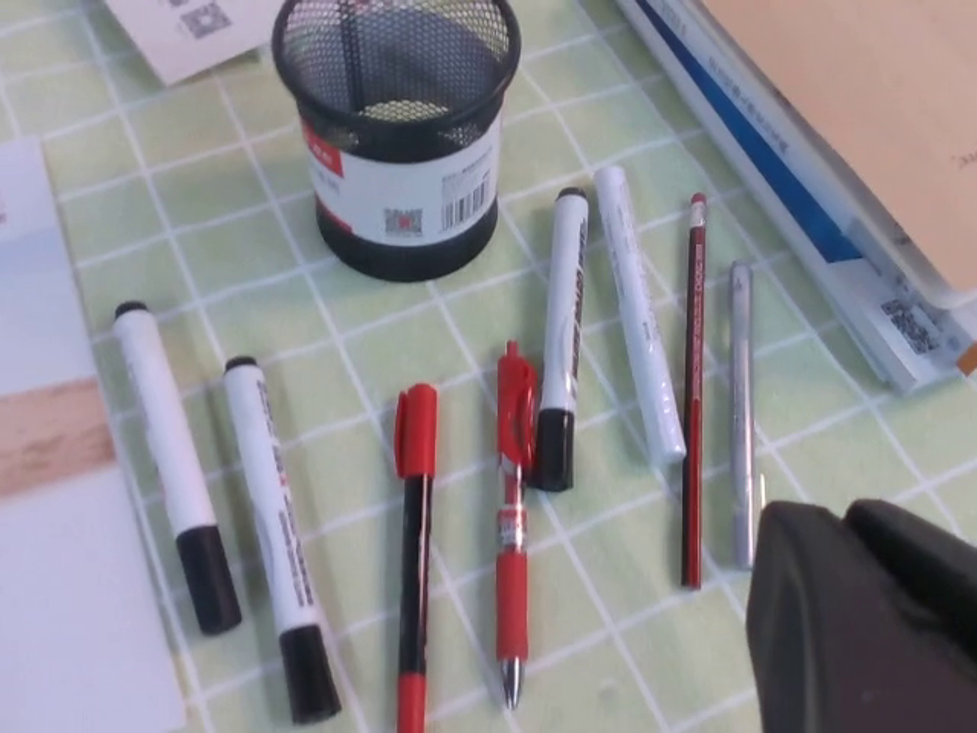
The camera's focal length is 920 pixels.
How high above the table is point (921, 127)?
~4.5 centimetres.
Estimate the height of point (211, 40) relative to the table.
~1.7 centimetres.
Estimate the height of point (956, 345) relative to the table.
~2.3 centimetres.
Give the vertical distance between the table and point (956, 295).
~4.0 centimetres.
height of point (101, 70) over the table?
~0.0 centimetres.
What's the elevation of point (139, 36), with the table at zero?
~1.7 centimetres.
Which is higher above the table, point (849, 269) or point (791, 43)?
Point (791, 43).
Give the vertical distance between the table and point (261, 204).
~0.0 centimetres.
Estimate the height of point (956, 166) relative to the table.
~4.5 centimetres.
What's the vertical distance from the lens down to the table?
~34.1 centimetres.
